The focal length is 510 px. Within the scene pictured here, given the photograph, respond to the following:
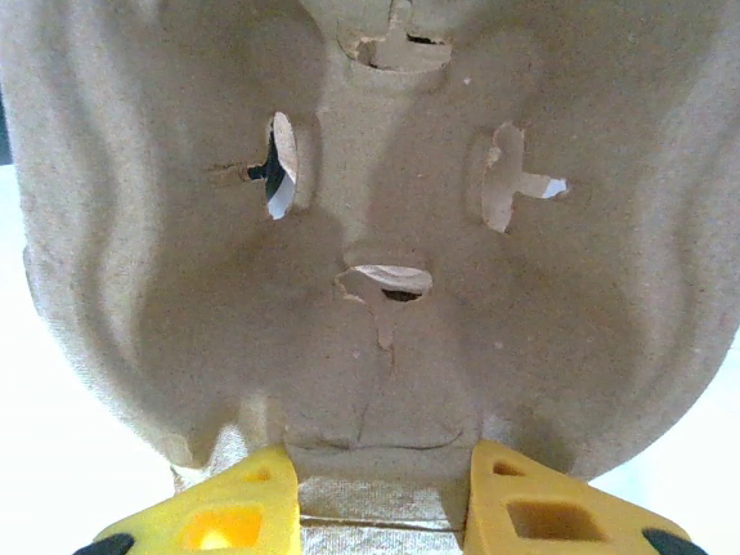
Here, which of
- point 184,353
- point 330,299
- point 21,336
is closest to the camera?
point 184,353

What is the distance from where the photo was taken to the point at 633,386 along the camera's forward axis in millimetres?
83

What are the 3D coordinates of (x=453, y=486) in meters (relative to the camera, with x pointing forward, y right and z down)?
(0.079, 0.013, 0.033)

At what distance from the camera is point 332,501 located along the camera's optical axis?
80 millimetres

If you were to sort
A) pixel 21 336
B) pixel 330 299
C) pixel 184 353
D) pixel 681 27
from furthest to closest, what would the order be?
pixel 21 336 > pixel 330 299 > pixel 184 353 > pixel 681 27

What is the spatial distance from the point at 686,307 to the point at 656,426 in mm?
21

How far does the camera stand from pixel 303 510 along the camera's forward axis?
0.079 meters

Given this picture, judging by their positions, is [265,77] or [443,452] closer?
[443,452]

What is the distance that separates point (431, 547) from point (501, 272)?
6.3cm

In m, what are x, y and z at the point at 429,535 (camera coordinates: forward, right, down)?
(0.080, 0.010, 0.042)

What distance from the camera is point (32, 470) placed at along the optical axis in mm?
336

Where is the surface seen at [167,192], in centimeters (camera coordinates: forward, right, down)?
(8.2, -3.3, -1.4)

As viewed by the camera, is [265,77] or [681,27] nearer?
[681,27]

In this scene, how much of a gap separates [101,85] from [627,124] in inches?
3.12

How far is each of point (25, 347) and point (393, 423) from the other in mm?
316

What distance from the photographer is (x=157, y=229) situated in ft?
0.266

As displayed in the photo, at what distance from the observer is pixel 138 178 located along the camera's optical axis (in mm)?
76

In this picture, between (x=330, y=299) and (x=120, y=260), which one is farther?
(x=330, y=299)

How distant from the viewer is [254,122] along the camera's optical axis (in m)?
0.105

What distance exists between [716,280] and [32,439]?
1.277ft

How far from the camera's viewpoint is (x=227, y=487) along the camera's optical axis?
0.245 feet

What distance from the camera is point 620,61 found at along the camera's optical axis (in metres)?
0.081
